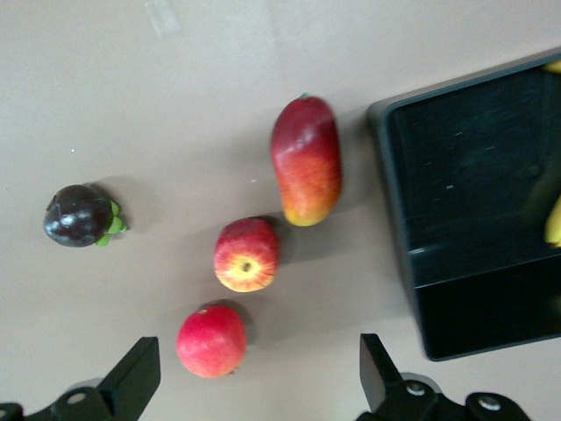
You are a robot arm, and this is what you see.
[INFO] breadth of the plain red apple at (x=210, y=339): 7.9 centimeters
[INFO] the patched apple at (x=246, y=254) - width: 6.2 centimeters
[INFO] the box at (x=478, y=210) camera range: 36.1 centimeters
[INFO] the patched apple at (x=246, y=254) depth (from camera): 32.0 centimeters
